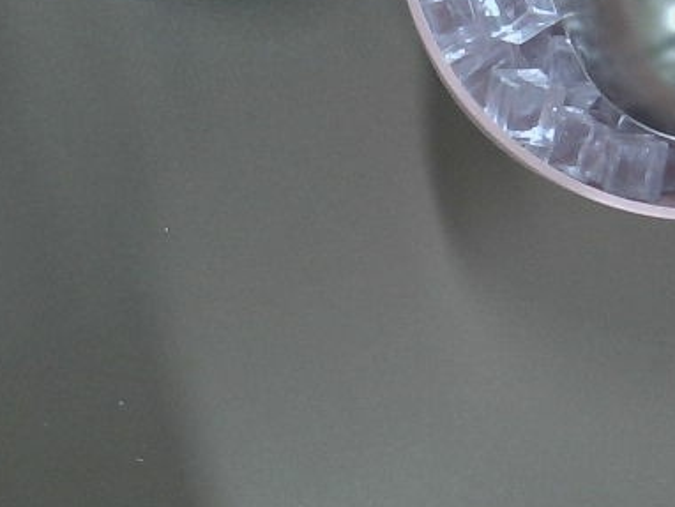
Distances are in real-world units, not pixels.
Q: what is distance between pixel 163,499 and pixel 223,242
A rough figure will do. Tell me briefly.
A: As the crow flies, pixel 163,499 to pixel 223,242 is 11 centimeters.
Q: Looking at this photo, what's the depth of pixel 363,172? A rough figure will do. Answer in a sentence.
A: In this image, the depth of pixel 363,172 is roughly 35 centimeters.
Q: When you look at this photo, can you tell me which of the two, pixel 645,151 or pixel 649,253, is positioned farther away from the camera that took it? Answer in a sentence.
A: Of the two, pixel 645,151 and pixel 649,253, the farther is pixel 649,253.
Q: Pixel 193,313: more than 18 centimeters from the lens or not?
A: Yep
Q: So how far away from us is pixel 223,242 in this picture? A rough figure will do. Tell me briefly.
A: Looking through the camera, pixel 223,242 is about 35 centimeters away.
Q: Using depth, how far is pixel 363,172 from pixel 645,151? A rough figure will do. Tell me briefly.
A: From pixel 363,172 to pixel 645,151 it is 12 centimeters.
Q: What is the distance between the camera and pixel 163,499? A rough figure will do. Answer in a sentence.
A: From the viewpoint of this photo, pixel 163,499 is 35 centimeters away.
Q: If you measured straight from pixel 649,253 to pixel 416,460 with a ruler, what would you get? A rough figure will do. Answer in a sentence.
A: Measured in 3D, the distance from pixel 649,253 to pixel 416,460 is 14 centimeters.
